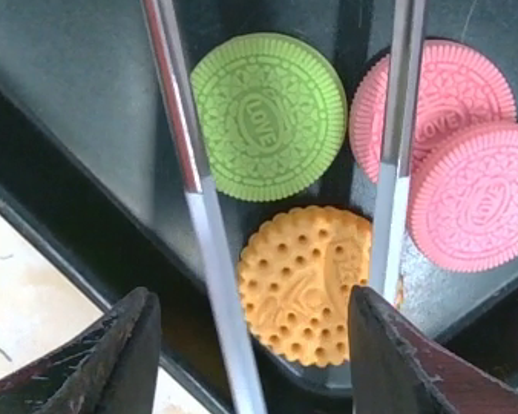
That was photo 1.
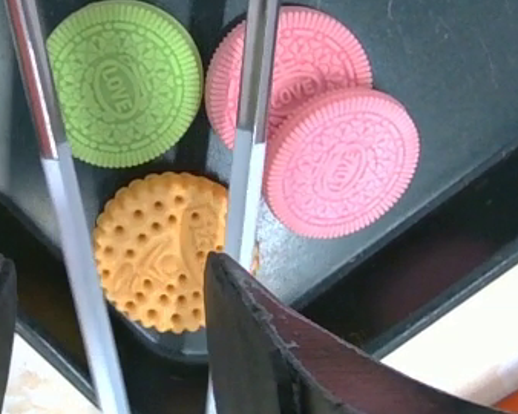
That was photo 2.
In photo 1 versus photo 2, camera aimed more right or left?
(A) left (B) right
A
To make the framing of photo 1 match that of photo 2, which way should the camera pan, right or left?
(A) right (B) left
A
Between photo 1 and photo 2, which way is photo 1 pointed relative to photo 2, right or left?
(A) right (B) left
B
